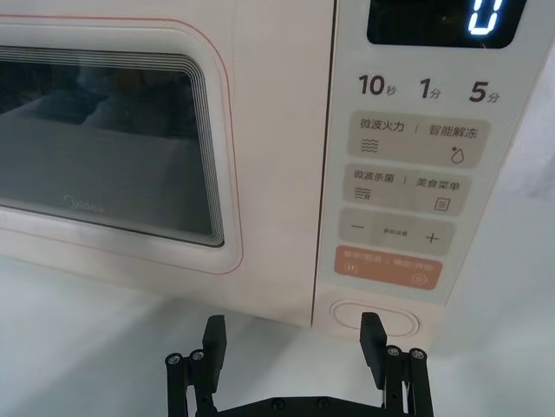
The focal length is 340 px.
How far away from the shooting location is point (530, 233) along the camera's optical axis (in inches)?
14.16

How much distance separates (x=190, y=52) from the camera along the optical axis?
159 millimetres

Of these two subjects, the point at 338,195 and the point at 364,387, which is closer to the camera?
the point at 338,195

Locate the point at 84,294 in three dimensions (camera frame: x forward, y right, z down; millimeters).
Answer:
(295, -167, 73)

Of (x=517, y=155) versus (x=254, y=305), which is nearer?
(x=254, y=305)

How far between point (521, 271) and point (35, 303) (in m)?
0.434

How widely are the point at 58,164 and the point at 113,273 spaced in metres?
0.099

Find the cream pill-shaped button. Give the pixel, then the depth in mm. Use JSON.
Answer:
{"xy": [395, 321], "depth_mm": 217}

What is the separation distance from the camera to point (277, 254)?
0.215m

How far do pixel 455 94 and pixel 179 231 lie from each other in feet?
0.596

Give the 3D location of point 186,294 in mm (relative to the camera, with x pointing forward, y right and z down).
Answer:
(271, -71, 67)

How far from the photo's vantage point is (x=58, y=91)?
0.642ft

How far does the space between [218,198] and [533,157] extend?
457mm

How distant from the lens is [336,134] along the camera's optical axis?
0.526 ft

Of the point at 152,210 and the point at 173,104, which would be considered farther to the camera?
the point at 152,210

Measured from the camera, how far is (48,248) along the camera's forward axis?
0.290 m

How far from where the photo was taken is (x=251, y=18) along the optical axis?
0.466ft

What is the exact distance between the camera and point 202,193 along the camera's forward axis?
0.690 feet
